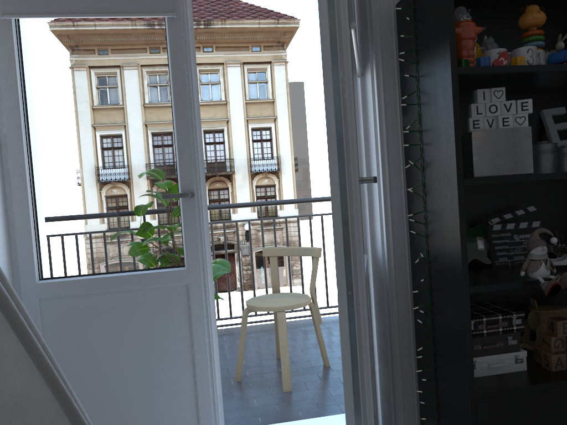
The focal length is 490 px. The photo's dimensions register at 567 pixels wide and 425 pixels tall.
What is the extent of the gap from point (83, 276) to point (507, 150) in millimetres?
1427

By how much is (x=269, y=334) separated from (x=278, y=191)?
20798 millimetres

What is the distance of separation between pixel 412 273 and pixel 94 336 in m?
1.12

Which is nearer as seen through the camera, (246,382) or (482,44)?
(482,44)

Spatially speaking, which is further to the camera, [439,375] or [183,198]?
[183,198]

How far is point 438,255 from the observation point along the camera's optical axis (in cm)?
149

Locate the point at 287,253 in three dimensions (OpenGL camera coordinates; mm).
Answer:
(22, -232, -3057)

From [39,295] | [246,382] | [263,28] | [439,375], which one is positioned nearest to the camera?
[439,375]

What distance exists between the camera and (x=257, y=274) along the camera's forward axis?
24345mm

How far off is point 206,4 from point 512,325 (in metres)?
26.1

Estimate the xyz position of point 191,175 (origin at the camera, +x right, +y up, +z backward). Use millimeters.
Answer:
(-326, 147, -1739)

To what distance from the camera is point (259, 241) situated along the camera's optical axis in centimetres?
2416

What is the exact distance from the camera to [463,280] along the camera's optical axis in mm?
1363

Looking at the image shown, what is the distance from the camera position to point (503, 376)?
1488mm

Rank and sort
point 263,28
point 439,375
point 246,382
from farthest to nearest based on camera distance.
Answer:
point 263,28, point 246,382, point 439,375

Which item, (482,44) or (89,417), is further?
(89,417)

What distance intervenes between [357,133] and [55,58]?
42.3 inches

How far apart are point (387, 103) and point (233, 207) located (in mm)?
2294

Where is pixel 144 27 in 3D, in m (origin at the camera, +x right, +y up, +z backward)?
(-0.48, 0.66, -1.71)

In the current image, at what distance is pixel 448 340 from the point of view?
1.47 metres

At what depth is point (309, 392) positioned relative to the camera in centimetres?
255

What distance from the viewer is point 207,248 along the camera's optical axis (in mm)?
1803

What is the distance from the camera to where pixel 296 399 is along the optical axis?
8.11 ft
